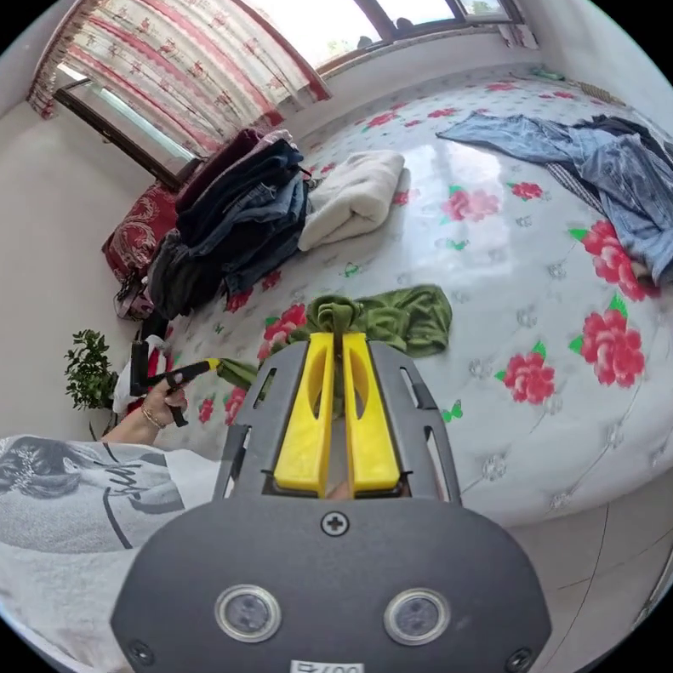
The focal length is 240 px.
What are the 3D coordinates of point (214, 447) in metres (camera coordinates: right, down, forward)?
(-0.354, 0.327, 0.600)

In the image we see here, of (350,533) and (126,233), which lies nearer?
(350,533)

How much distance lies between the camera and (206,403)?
28.34 inches

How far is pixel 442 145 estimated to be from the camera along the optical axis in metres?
0.71

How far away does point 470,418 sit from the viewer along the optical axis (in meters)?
0.34

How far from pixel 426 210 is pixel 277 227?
0.45 metres

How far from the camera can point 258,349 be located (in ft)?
2.28

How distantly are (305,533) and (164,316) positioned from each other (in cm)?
120.7

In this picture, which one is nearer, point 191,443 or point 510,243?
point 510,243

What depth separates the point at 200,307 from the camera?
1090 millimetres

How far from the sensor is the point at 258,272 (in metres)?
0.85

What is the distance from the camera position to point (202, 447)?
0.63 meters

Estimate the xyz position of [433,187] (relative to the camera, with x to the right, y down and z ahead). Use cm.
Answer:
(30.4, -45.7, 62.4)

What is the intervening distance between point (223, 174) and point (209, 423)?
29.19 inches

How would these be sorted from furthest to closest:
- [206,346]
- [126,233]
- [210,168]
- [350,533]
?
1. [126,233]
2. [206,346]
3. [210,168]
4. [350,533]

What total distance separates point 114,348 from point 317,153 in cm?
205.0

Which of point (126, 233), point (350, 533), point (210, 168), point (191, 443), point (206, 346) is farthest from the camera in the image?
point (126, 233)

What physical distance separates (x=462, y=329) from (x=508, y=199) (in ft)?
1.34

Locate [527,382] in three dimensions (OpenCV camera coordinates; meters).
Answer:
(0.314, 0.074, 0.318)

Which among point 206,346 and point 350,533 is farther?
point 206,346

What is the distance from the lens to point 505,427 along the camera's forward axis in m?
0.31

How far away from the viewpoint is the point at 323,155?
1.21 m

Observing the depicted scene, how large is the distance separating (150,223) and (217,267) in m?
1.19
